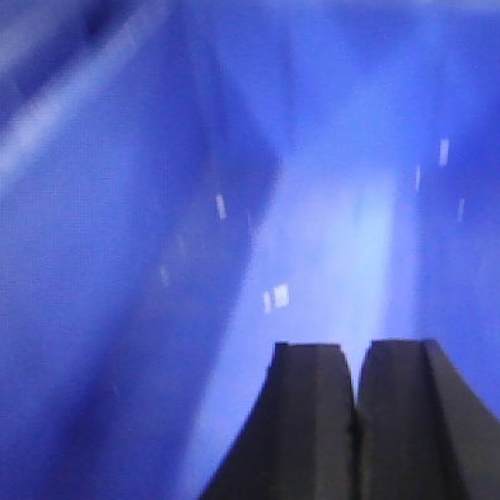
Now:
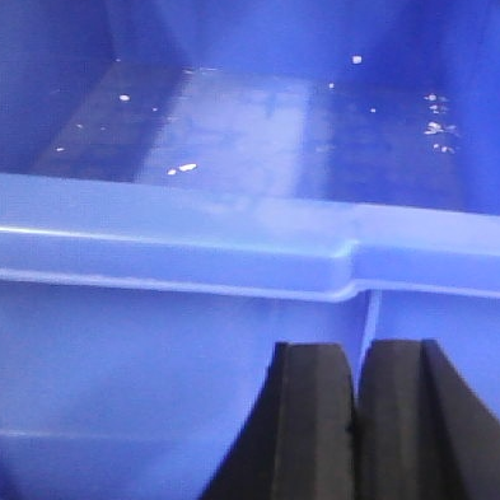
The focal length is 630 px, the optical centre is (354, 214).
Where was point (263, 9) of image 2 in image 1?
[351, 107]
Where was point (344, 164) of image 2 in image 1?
[433, 281]
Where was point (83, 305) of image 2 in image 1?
out of view
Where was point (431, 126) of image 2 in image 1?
out of view
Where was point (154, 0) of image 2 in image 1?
[247, 104]
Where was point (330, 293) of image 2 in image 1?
out of view
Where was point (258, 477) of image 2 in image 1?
on the gripper
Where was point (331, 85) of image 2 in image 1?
[419, 176]
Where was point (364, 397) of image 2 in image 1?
on the gripper
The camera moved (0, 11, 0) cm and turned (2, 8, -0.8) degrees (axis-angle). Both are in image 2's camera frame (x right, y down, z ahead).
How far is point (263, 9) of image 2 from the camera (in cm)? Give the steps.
Match in image 1: (351, 107)
Lens distortion: small
Without the rotation = (351, 107) rotated by (-2, -8, 0.8) degrees = (264, 128)
Shift in y = 128 - 9 = 119 px
Pixels from centre = 128 - 214 = -86 px
Depth = (focal length * move down - pixels from centre * move ahead) / shift = (630 * 11 - (-86) * 0) / 119 = (6930 - 0) / 119 = 6930 / 119 = 58.2 cm
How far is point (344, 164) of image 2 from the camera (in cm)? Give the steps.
Match in image 1: (433, 281)
Lens distortion: small
Without the rotation = (433, 281) rotated by (-2, -8, 0.8) degrees = (344, 303)
Shift in y = 303 - 164 = 139 px
Pixels from centre = 303 - 214 = 89 px
Depth = (focal length * move down - pixels from centre * move ahead) / shift = (630 * 11 - 89 * 0) / 139 = (6930 - 0) / 139 = 6930 / 139 = 49.9 cm
